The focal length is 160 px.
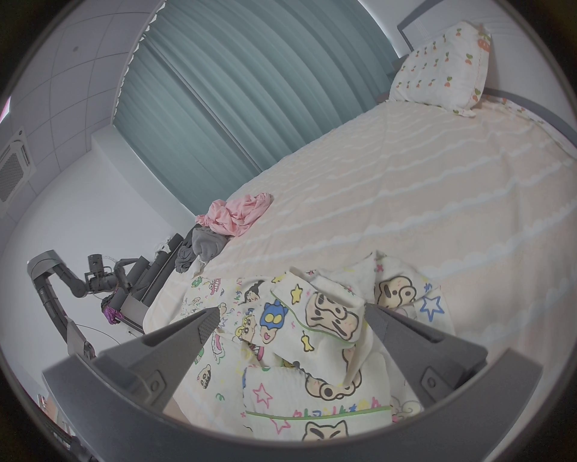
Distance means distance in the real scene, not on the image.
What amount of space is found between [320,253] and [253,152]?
5.264 feet

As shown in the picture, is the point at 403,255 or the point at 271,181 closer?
the point at 403,255

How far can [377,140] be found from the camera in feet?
1.322

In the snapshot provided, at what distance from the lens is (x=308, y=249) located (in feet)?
0.889

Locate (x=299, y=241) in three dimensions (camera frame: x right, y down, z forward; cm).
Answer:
(2.2, 2.1, 30.4)

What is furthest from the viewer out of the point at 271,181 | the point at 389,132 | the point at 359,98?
the point at 359,98

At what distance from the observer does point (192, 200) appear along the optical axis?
2217mm

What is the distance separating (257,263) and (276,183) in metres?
0.499

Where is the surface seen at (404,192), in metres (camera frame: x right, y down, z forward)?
(0.191, -0.063, 0.216)

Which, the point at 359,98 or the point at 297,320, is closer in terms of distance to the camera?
the point at 297,320

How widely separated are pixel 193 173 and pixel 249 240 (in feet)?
6.468

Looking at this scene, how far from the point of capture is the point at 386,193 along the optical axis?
240 millimetres

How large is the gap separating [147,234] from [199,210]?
95.5 centimetres

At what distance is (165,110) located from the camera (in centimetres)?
124.5

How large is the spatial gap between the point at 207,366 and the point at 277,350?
15.4cm

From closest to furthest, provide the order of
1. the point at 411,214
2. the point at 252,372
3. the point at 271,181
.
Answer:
the point at 252,372
the point at 411,214
the point at 271,181

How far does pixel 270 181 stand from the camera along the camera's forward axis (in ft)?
2.827

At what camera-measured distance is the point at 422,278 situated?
11.7 cm

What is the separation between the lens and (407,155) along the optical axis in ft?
0.882

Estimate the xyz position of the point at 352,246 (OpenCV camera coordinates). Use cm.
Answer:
(9.4, 2.2, 21.6)

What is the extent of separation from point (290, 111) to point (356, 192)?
1.325m

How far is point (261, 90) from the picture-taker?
1.076 m

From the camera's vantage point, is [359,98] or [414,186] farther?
[359,98]
